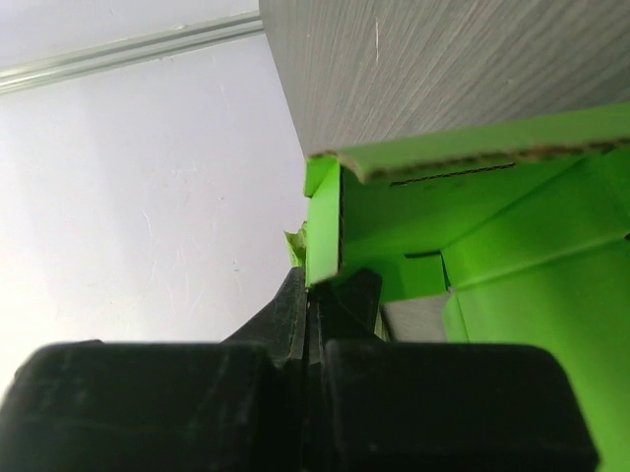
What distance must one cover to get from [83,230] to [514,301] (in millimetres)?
692

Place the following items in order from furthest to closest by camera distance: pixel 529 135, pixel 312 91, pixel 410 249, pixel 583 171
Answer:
pixel 312 91 → pixel 410 249 → pixel 583 171 → pixel 529 135

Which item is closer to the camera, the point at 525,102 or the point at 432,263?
the point at 525,102

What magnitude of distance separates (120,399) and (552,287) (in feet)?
0.459

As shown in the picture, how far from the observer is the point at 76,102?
66.7cm

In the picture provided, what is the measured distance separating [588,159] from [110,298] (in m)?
0.700

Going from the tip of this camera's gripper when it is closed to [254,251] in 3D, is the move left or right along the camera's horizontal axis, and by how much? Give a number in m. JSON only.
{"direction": "left", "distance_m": 0.105}

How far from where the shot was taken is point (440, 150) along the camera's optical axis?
8.3 centimetres

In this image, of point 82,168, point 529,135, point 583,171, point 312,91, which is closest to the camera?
point 529,135

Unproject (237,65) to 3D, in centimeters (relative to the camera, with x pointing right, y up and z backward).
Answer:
(-14.3, 31.0, -69.8)

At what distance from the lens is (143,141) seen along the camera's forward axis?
0.673 m

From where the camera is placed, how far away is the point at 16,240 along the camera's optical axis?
2.107ft

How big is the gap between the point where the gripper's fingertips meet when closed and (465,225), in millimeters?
72

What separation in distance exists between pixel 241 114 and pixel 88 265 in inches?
14.65

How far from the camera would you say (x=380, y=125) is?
0.251 metres

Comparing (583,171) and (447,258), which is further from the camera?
(447,258)

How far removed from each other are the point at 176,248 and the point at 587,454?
0.686m

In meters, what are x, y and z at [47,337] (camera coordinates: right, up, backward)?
(-0.448, -0.170, -0.635)

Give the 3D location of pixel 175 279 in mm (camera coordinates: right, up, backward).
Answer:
(-242, -76, -660)

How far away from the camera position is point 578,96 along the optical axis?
0.335 ft

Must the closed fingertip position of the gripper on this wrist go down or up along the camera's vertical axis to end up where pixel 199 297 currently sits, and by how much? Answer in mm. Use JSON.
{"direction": "down", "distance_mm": 88}

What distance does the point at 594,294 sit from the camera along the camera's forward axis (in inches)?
4.52

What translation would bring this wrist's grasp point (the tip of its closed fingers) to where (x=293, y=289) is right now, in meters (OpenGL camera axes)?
(-0.004, 0.001, 0.027)

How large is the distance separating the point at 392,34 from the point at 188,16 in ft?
1.905

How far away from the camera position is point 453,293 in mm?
206

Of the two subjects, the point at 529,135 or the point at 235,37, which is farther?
the point at 235,37

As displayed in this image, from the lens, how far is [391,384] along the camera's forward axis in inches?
1.29
